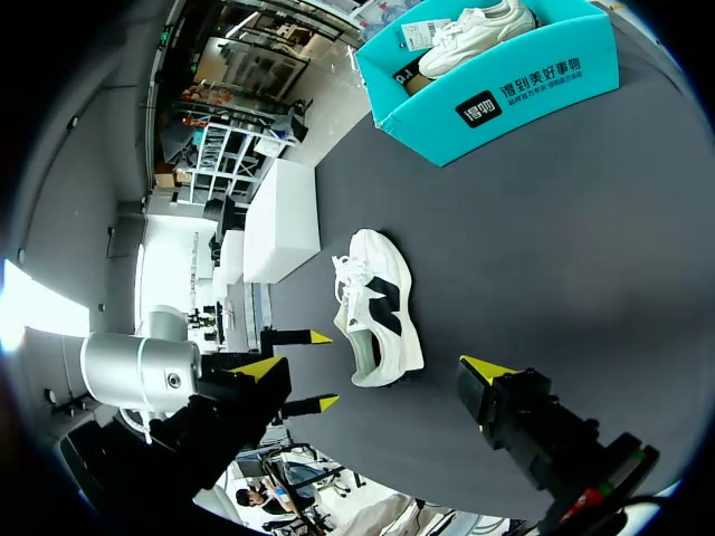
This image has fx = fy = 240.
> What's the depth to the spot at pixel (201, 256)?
about 357.1 cm
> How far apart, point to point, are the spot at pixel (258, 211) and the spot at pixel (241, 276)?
about 100.9 cm
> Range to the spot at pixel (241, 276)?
about 151.3 cm
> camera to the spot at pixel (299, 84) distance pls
about 337.9 cm
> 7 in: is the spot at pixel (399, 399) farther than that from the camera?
yes
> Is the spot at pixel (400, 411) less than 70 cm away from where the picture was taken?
yes
